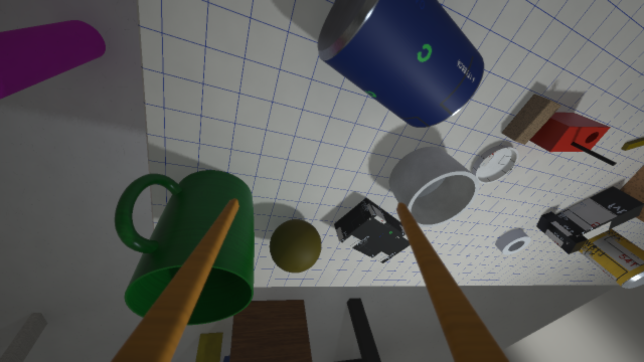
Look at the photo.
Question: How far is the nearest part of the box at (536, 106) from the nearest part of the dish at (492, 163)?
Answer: roughly 1 centimetre

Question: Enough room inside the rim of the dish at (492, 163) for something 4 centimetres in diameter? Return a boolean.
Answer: true

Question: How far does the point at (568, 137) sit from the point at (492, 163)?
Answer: roughly 8 centimetres

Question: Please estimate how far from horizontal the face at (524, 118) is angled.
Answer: roughly 90 deg

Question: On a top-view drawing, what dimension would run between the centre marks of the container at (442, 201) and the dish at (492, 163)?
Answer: roughly 11 centimetres

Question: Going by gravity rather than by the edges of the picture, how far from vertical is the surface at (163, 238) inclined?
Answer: roughly 2 deg

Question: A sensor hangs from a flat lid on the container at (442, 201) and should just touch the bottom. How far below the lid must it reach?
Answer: roughly 5 centimetres

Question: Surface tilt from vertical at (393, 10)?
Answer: roughly 76 deg

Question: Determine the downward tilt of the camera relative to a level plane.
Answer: roughly 50 deg

